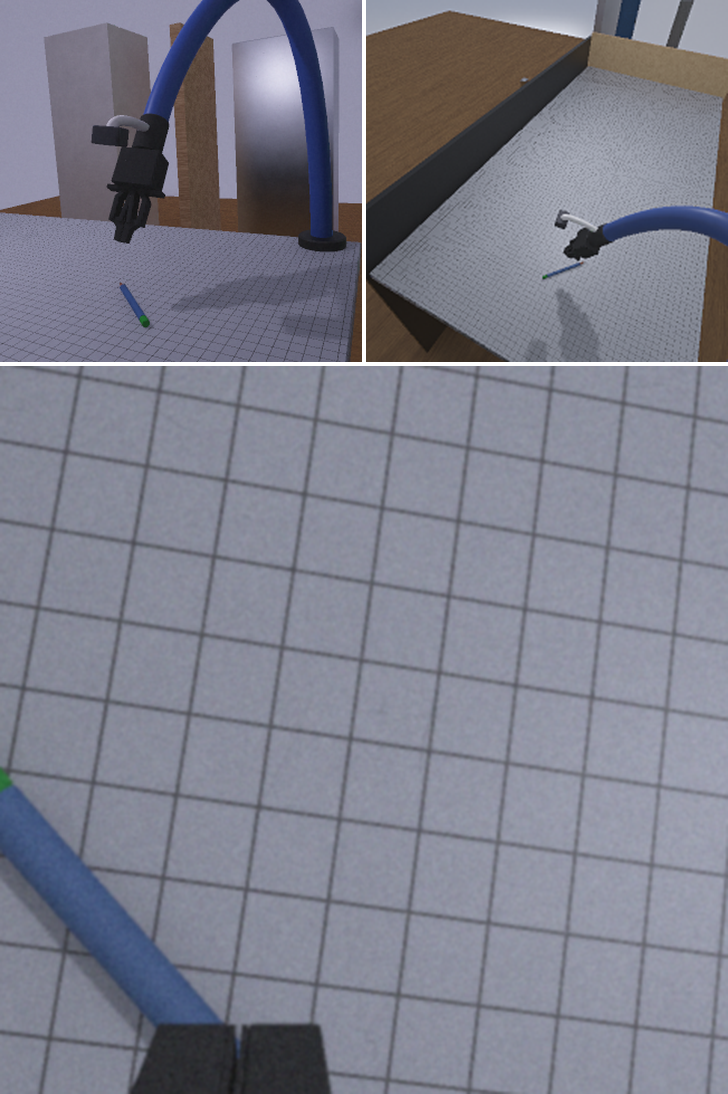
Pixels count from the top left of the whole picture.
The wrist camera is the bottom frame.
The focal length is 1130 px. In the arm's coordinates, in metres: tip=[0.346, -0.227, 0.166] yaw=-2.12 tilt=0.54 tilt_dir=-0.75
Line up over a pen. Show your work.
Pen: pixel (65, 883)
Spot straight below the gripper: (220, 992)
Offset right in the image: about -0.029 m
Offset up in the image: about 0.021 m
Image right, in the arm's axes = (cos(yaw), sin(yaw)) = (cos(-2.12), sin(-2.12)) = (-0.522, -0.853)
Image up, in the arm's axes = (-sin(yaw), cos(yaw)) = (0.853, -0.522)
Move = offset right * image right + offset up * image up = -0.029 * (-0.522, -0.853) + 0.021 * (0.853, -0.522) = (0.033, 0.014) m
Target = tip + move = (0.346, -0.227) + (0.033, 0.014) = (0.379, -0.213) m
Distance to move = sqrt(0.033^2 + 0.014^2) = 0.036 m
Lined up before moving (within 0.02 m)? 0.036 >= 0.02, so no
